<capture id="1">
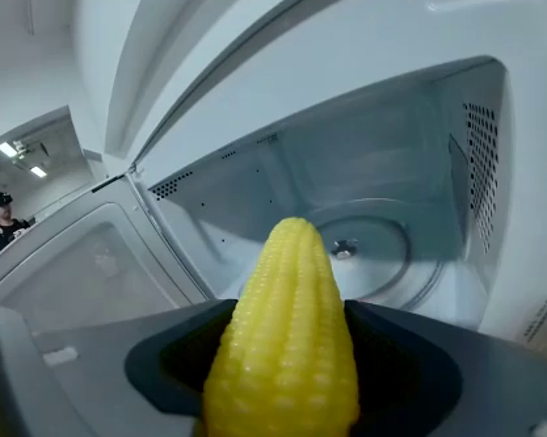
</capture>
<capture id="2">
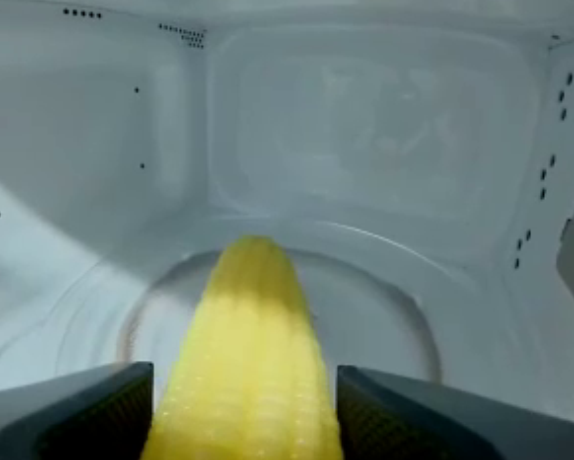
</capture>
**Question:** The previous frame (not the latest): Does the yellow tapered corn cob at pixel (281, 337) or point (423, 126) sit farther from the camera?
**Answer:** Looks like point (423, 126).

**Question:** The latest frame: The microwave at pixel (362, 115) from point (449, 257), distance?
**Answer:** About 12.9 centimeters, straight-line.

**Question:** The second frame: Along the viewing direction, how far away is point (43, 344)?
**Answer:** Estimated at 11.9 centimeters.

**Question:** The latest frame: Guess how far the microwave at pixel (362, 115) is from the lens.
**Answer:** Its depth is about 22.6 centimeters.

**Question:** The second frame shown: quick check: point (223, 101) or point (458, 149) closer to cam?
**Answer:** I'd say point (458, 149).

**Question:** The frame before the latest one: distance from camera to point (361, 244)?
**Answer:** Depth: 25.4 centimeters.

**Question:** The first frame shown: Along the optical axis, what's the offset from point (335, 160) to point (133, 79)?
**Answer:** Something like 42.8 centimeters.

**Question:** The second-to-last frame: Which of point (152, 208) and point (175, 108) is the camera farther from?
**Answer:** Probably point (152, 208).

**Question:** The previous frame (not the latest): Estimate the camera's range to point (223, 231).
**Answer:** Roughly 31.3 centimeters from the viewpoint.

